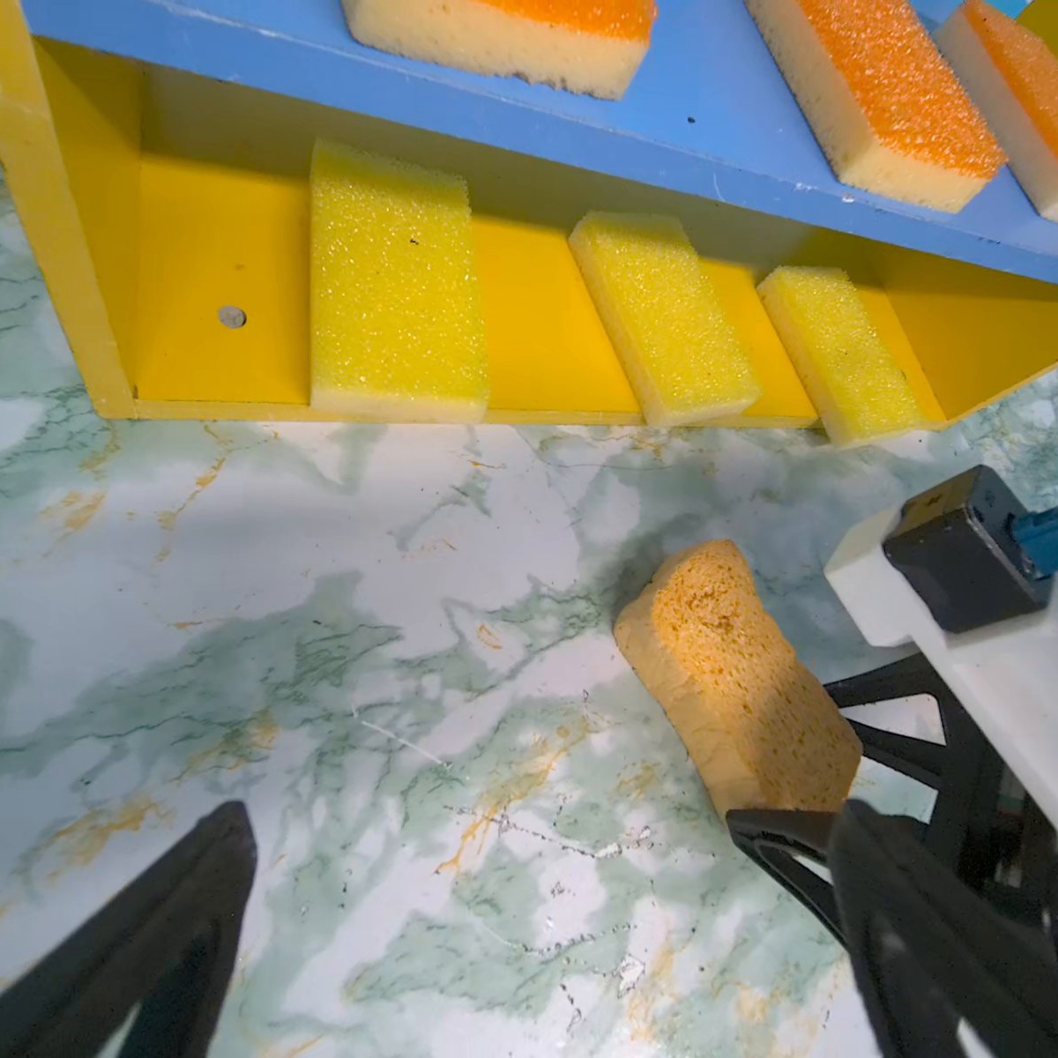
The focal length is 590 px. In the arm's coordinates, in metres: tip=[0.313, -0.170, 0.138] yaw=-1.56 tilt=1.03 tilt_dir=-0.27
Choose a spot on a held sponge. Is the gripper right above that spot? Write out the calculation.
Held sponge: pixel (726, 669)
Going straight down, the gripper lands at: (371, 837)
Error right in the picture ≈ 0.129 m
Error up in the picture ≈ 0.057 m
Picture right, in the arm's axes = (cos(yaw), sin(yaw)) = (cos(-1.56), sin(-1.56)) = (0.011, -1.000)
Picture up, in the arm's axes = (-sin(yaw), cos(yaw)) = (1.000, 0.011)
Move = error right × picture right + error up × picture up = 0.129 × (0.011, -1.000) + 0.057 × (1.000, 0.011) = (0.058, -0.128) m
Target = tip + move = (0.313, -0.170) + (0.058, -0.128) = (0.371, -0.298) m
Length of the move = √(0.058² + (-0.128)²) = 0.141 m
Lined up (within 0.02 m)? 0.141 ≥ 0.02, so no
